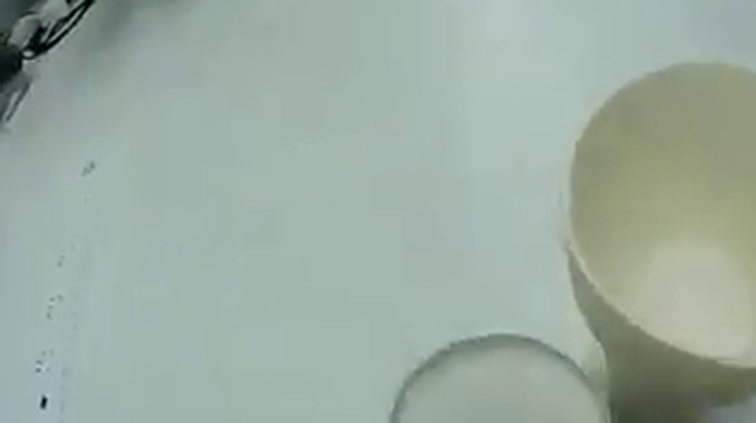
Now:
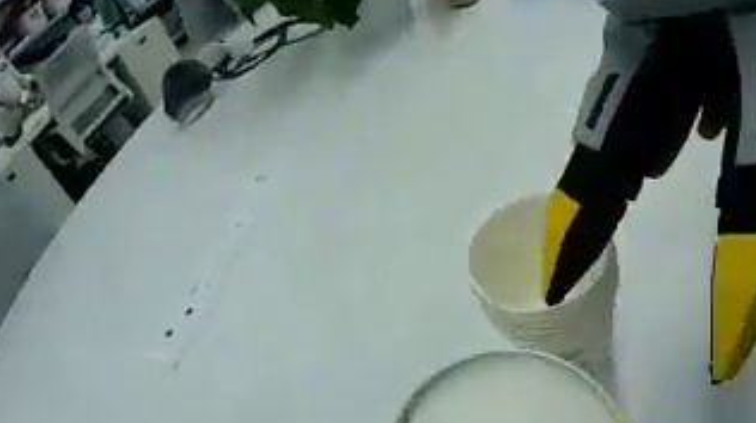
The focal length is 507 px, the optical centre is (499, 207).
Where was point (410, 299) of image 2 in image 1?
[364, 314]
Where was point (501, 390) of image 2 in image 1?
moved
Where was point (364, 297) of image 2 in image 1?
[285, 326]
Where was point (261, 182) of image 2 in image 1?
[93, 172]
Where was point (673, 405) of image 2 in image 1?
out of view
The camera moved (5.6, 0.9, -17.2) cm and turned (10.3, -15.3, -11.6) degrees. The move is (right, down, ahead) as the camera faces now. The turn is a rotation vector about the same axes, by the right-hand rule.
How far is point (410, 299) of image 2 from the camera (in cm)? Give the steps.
In image 1: (364, 314)
Lens distortion: small
Corrected for the turn = (364, 314) rotated by (-10.3, 15.3, 11.6) degrees = (471, 391)
Disparity in y = 391 - 299 = 92 px
Pixels from centre = 391 - 207 = 184 px
Depth = (focal length * move down - pixels from centre * move ahead) / disparity = (507 * 0.9 - 184 * (-17.2)) / 92 = (456.3 - (-3164.8)) / 92 = 3621.1 / 92 = 39.4 cm
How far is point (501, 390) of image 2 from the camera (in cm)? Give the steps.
In image 1: it moved, so can't triangulate
Depth ≈ 10.2 cm
